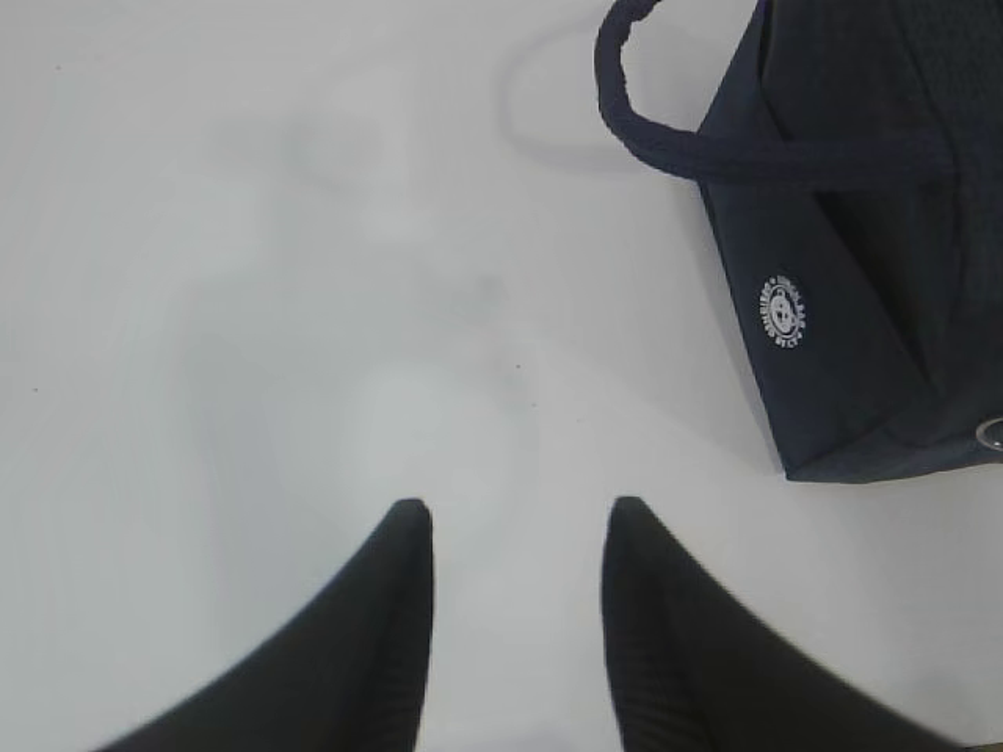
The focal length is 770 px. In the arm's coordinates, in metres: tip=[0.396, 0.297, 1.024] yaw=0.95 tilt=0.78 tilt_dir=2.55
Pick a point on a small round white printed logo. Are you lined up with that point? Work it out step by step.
Small round white printed logo: pixel (781, 309)
Spot straight below the gripper: (523, 644)
Error right in the image: about 0.122 m
Error up in the image: about 0.145 m
Image right, in the arm's axes = (cos(yaw), sin(yaw)) = (cos(0.95), sin(0.95)) = (0.582, 0.813)
Image up, in the arm's axes = (-sin(yaw), cos(yaw)) = (-0.813, 0.582)
Move = error right * image right + error up * image up = 0.122 * (0.582, 0.813) + 0.145 * (-0.813, 0.582) = (-0.047, 0.184) m
Goal = tip + move = (0.396, 0.297) + (-0.047, 0.184) = (0.349, 0.481) m
Length of the move = sqrt((-0.047)^2 + 0.184^2) = 0.190 m
Lined up (within 0.02 m)? 0.190 >= 0.02, so no
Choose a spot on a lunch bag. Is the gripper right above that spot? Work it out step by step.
Lunch bag: pixel (843, 157)
Spot straight below the gripper: (523, 644)
Error right in the image: about 0.103 m
Error up in the image: about 0.138 m
Image right, in the arm's axes = (cos(yaw), sin(yaw)) = (cos(0.95), sin(0.95)) = (0.582, 0.813)
Image up, in the arm's axes = (-sin(yaw), cos(yaw)) = (-0.813, 0.582)
Move = error right * image right + error up * image up = 0.103 * (0.582, 0.813) + 0.138 * (-0.813, 0.582) = (-0.052, 0.164) m
Goal = tip + move = (0.396, 0.297) + (-0.052, 0.164) = (0.344, 0.461) m
Length of the move = sqrt((-0.052)^2 + 0.164^2) = 0.172 m
Lined up (within 0.02 m)? 0.172 >= 0.02, so no
